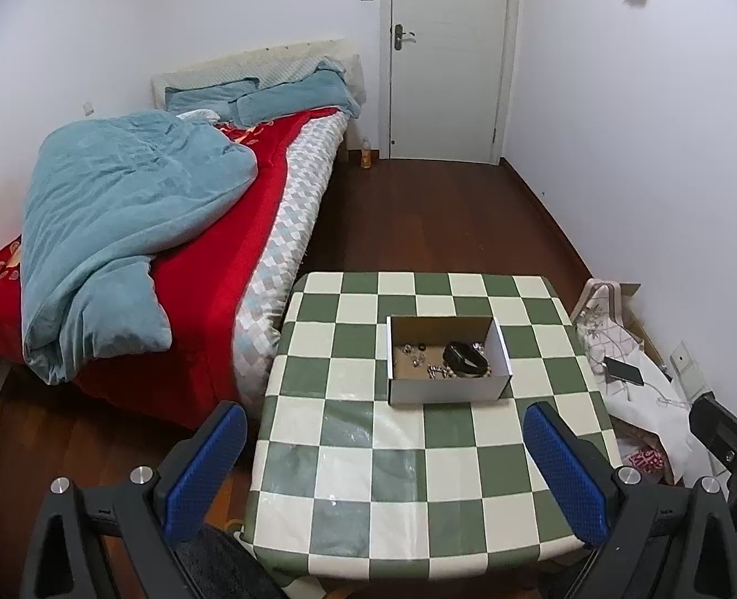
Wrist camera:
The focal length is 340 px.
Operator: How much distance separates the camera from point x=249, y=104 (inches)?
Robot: 69.2
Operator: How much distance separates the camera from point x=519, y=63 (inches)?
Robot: 68.4
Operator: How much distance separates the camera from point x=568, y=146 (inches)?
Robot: 54.5
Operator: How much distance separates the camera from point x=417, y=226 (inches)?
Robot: 66.9
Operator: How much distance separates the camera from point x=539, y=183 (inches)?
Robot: 70.4
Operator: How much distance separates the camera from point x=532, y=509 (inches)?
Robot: 14.2
